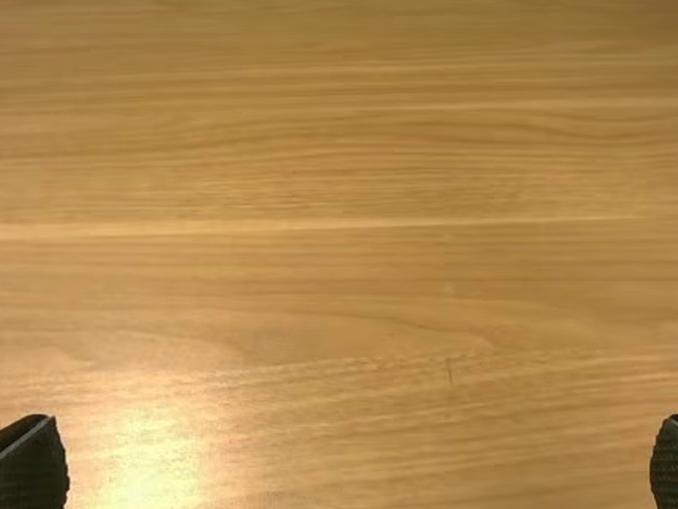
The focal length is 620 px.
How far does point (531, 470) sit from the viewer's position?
22.0cm

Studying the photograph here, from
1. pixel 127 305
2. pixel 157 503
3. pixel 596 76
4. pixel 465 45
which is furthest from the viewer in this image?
pixel 465 45

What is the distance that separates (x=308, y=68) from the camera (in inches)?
16.55

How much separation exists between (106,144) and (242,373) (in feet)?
0.589

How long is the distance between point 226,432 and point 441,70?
29.7 cm

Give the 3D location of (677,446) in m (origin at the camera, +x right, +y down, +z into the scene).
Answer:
(0.042, 0.024, 0.076)

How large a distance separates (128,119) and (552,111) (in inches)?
10.37

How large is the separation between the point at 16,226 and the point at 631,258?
30.0cm

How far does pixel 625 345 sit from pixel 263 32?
0.335 meters

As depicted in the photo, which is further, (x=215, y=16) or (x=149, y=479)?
(x=215, y=16)

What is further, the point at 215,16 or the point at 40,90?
the point at 215,16

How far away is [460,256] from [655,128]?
180 millimetres

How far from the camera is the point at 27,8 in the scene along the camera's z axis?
47.4 cm

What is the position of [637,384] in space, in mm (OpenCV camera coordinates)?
(120, 52, 247)

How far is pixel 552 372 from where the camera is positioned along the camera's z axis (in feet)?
0.820

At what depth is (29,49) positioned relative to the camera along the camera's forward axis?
0.429 m

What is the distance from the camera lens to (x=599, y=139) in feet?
1.210

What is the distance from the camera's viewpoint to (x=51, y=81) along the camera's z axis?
39.9cm

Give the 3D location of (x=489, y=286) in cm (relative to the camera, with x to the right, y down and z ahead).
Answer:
(6.8, 1.5, 28.2)

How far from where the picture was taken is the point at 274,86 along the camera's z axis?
1.319 ft

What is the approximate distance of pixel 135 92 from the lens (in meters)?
0.392

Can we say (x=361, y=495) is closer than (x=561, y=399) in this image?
Yes

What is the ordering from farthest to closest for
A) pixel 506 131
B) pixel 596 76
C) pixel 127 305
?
pixel 596 76 → pixel 506 131 → pixel 127 305
